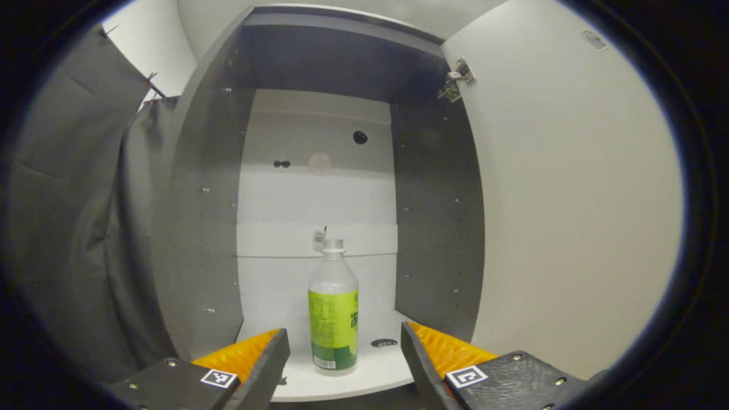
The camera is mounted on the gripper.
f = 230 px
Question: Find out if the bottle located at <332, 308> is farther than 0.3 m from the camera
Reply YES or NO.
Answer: NO

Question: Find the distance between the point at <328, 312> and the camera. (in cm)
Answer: Approximately 23.2 cm.

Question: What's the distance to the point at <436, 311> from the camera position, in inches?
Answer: 14.3 in from the camera.

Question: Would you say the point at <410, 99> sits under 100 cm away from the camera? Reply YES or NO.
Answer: YES

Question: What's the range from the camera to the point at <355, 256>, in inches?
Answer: 19.5 in from the camera.

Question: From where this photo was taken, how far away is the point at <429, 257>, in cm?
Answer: 40.7 cm, roughly.

